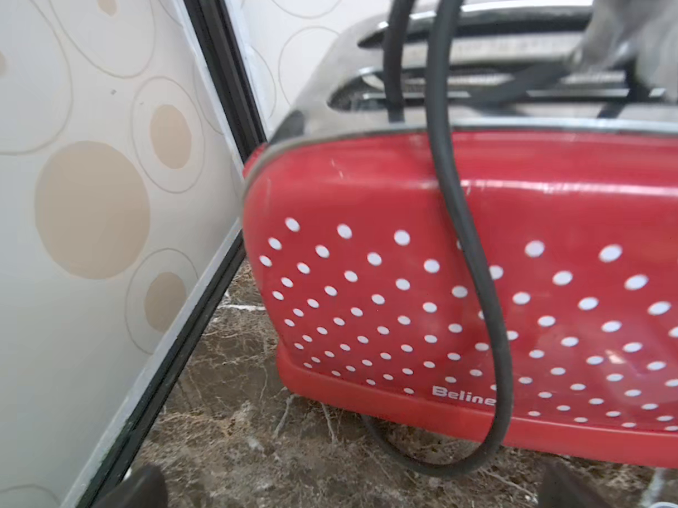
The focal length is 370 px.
Operator: Tell me the depth offset from the surface at 522,460 to the surface at 170,354. Tell me briefly.
Robot: Around 120 millimeters deeper.
Operator: What is the distance between the camera and the surface at 610,357? Tell me briefly.
Robot: Depth: 159 millimeters.
Operator: Estimate the camera's range to the surface at 429,351. Answer in a sentence.
Robot: It's 192 millimeters away.
Operator: Compute the depth of the surface at 577,138 in camera coordinates. Answer in a sentence.
Robot: Its depth is about 122 millimeters.
Operator: How much is the distance from the surface at 234,383 to the surface at 429,351? Answer in a sentence.
Robot: They're about 177 millimeters apart.
Operator: How far into the scene is the surface at 62,150, counting from the camera? Answer in a sentence.
Robot: I'd estimate 279 millimeters.
Operator: depth of the surface at 234,383
Answer in a sentence.
Robot: It's 301 millimeters away.
Operator: I'd like to know the distance between the surface at 577,138 and the surface at 610,357. Tell me briefly.
Robot: approx 96 millimeters
